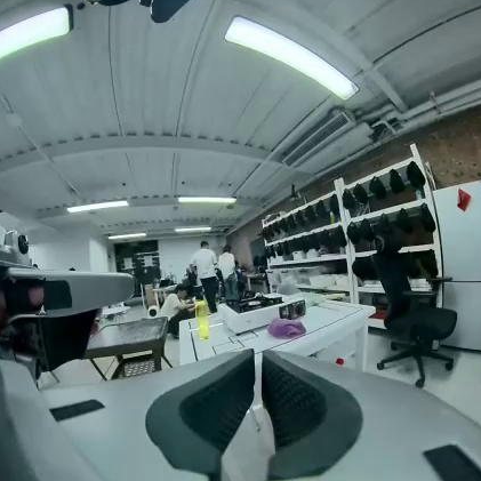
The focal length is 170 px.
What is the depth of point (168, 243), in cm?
489.6
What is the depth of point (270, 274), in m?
3.584
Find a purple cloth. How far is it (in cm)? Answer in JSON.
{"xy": [281, 328], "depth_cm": 56.3}
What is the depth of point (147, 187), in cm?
313.5
